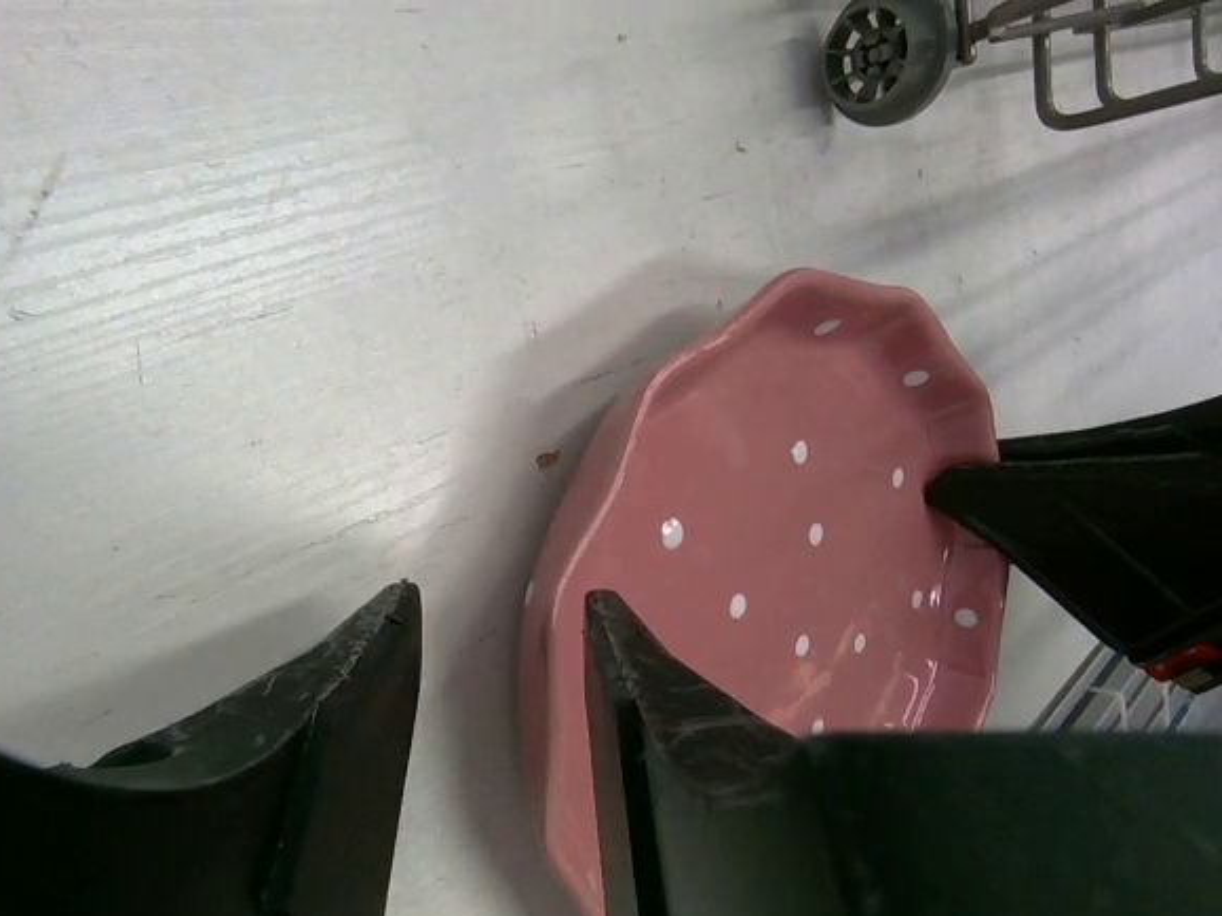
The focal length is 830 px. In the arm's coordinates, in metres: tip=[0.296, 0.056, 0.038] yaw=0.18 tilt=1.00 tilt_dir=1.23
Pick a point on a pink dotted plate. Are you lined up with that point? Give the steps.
Pink dotted plate: at (746, 494)
Where the gripper would land, going straight down: (424, 589)
Offset right in the image ≈ 0.090 m
Offset up in the image ≈ 0.017 m
Image right, in the arm's axes = (cos(yaw), sin(yaw)) = (cos(0.18), sin(0.18)) = (0.984, 0.179)
Image up, in the arm's axes = (-sin(yaw), cos(yaw)) = (-0.179, 0.984)
Move = offset right × image right + offset up × image up = 0.090 × (0.984, 0.179) + 0.017 × (-0.179, 0.984) = (0.086, 0.033) m
Target = tip + move = (0.296, 0.056) + (0.086, 0.033) = (0.382, 0.089) m
Distance to move = √(0.086² + 0.033²) = 0.092 m
Lined up (within 0.02 m)? 0.092 ≥ 0.02, so no
